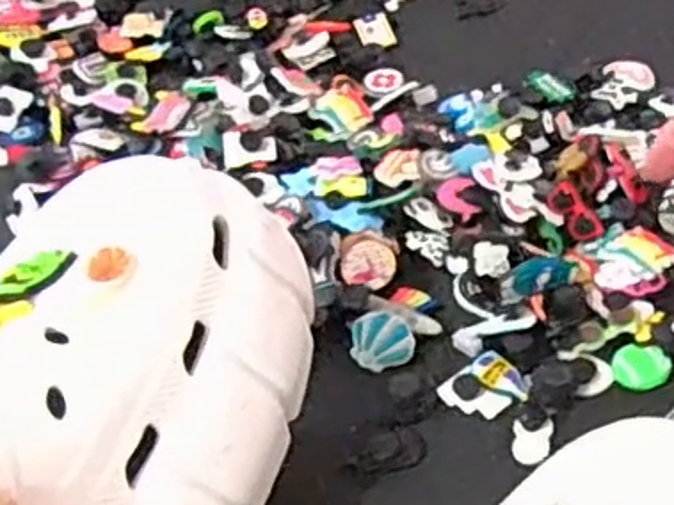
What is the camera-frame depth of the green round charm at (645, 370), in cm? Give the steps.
Edges: (609, 365), (673, 365)
True size across the view ~ 2.6 cm
Size in the image = 673 - 609 = 64 px
Focal length ~ 990 px
Distance from the camera = focal length * true size / size in the image = 990 * 2.6 / 64 = 40.2 cm
